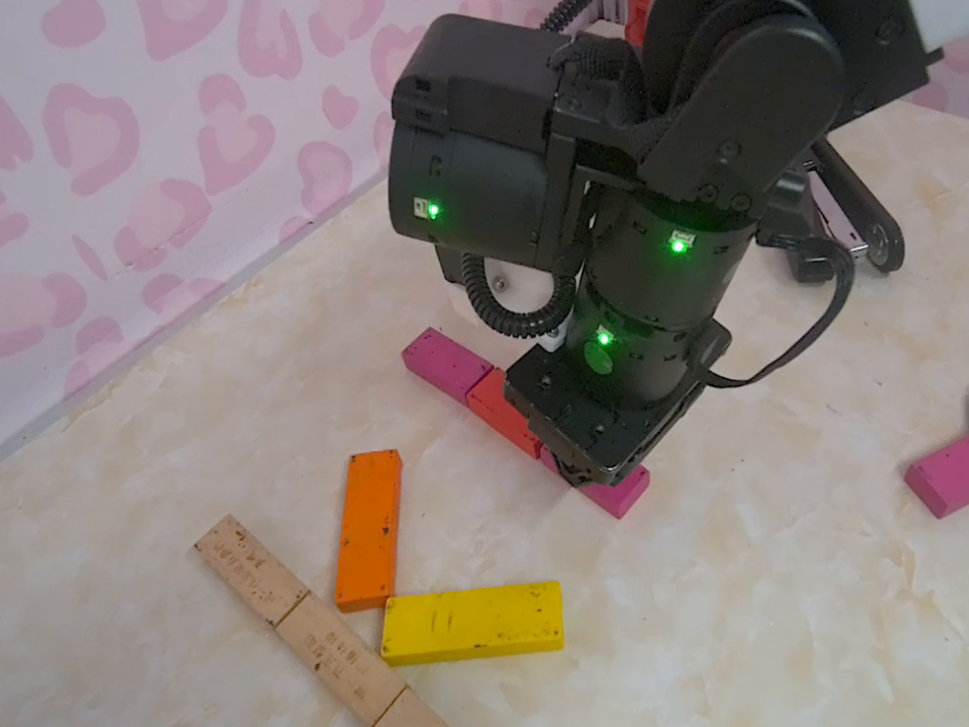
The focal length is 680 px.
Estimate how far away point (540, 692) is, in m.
0.335
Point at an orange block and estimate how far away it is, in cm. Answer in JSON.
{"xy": [367, 527], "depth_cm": 38.1}
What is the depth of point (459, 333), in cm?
48.7
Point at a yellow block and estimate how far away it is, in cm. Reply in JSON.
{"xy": [472, 623], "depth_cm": 34.2}
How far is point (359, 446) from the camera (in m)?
0.433
